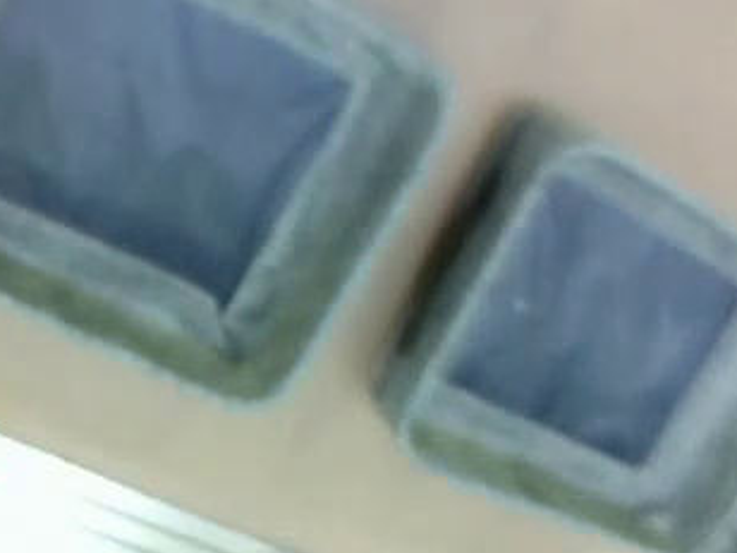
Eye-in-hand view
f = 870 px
Which is closer: pixel (29, 417), pixel (628, 389)?
pixel (29, 417)
Give me the depth of pixel (723, 278).
about 62.0 cm
camera to pixel (592, 113) distance pls
about 56.3 cm
